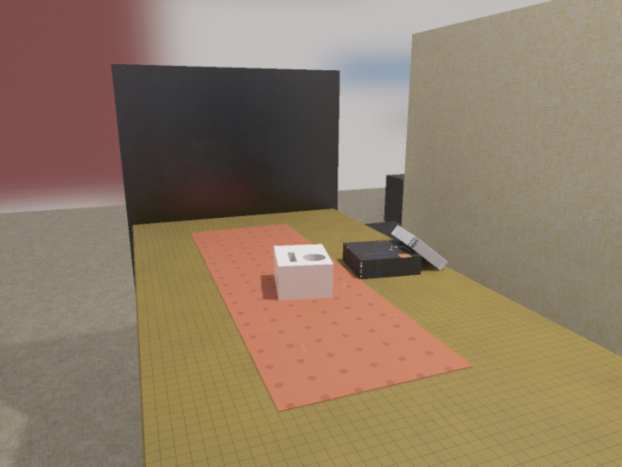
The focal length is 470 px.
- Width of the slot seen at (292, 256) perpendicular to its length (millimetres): 11
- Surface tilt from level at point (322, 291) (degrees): 90
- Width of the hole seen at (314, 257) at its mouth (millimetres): 37
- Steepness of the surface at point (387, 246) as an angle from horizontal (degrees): 0
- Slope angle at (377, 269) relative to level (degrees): 90
